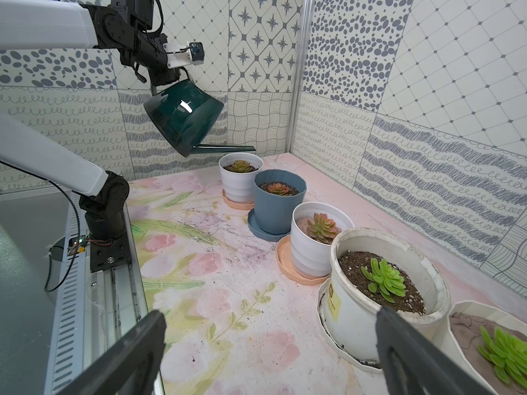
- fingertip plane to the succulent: 9.3 cm.
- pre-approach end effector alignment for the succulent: Right: 28.8 cm, down: 19.1 cm.
